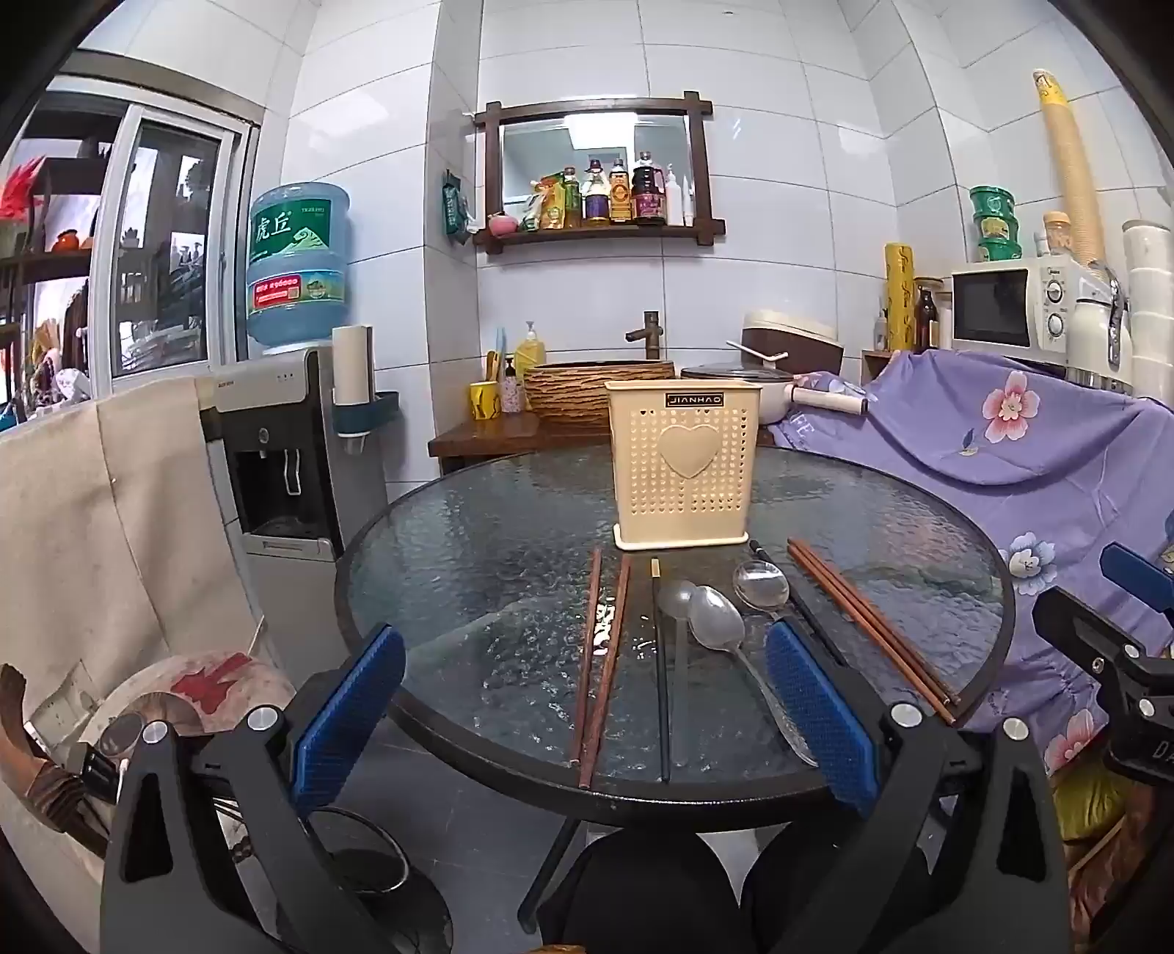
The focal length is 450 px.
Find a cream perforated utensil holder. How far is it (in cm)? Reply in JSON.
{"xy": [682, 466], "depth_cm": 40.2}
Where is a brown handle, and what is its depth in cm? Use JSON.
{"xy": [871, 630], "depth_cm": 26.5}
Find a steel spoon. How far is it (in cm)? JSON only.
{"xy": [722, 624], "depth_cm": 28.1}
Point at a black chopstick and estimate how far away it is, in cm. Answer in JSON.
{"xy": [660, 660], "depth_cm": 27.2}
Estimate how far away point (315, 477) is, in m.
0.828
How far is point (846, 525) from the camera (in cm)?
45.2
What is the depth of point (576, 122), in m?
1.106
